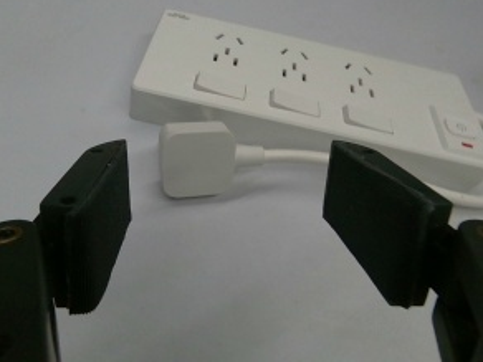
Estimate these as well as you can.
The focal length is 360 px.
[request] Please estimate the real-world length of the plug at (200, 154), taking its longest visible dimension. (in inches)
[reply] 2.0 in
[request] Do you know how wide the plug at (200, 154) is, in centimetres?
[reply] 3.6 cm
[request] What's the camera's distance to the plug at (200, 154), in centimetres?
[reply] 17.1 cm
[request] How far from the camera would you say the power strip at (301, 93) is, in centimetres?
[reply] 21.4 cm
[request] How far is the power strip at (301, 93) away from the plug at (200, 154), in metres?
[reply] 0.083 m
